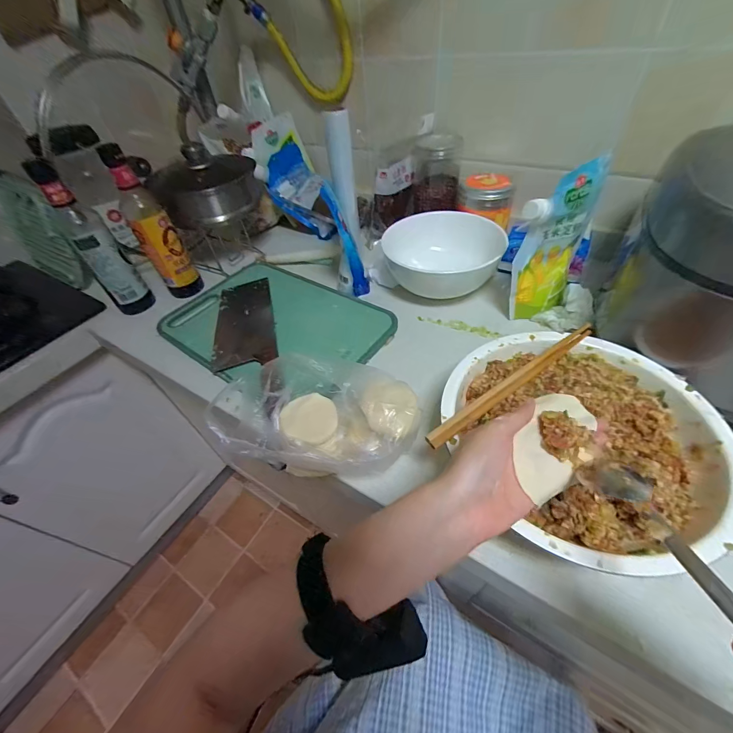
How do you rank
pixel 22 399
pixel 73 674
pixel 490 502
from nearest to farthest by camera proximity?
1. pixel 490 502
2. pixel 22 399
3. pixel 73 674

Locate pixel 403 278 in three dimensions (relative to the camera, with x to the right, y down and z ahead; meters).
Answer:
(0.062, -0.147, 0.564)

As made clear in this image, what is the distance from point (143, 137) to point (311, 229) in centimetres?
50.3

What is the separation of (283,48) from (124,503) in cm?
106.8

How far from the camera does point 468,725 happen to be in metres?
0.419

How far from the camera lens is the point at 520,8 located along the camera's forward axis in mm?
488

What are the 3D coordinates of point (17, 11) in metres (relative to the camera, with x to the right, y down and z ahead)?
(-0.594, -0.603, 0.571)

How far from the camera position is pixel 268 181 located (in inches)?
29.08

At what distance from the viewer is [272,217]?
791 millimetres

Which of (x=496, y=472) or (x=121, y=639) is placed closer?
(x=496, y=472)

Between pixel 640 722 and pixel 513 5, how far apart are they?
1153mm

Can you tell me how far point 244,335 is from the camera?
54.0cm

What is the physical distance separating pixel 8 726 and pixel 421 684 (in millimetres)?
990

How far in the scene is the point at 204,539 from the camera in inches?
41.71

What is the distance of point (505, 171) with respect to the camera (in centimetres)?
60.5

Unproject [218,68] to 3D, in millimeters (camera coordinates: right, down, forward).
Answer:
(-300, -605, 683)

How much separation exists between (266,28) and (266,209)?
0.322 metres

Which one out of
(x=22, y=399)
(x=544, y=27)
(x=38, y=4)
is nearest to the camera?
(x=544, y=27)

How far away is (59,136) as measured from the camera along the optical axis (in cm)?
55.8

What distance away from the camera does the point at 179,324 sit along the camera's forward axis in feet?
1.932

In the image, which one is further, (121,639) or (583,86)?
(121,639)

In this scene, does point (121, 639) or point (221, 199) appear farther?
point (121, 639)

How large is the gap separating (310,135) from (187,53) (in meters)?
0.265
